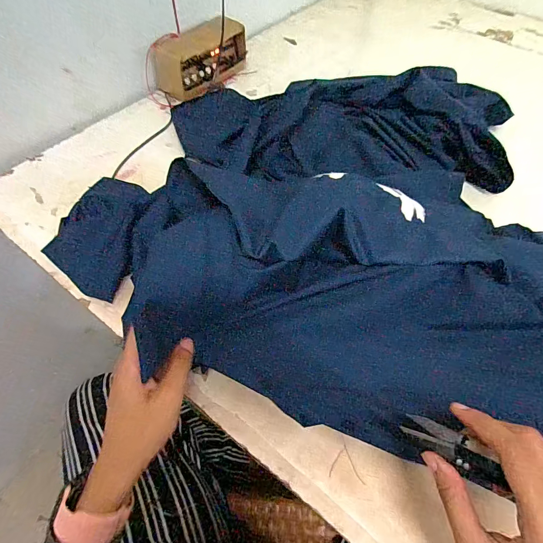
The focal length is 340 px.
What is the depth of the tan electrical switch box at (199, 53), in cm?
65.4
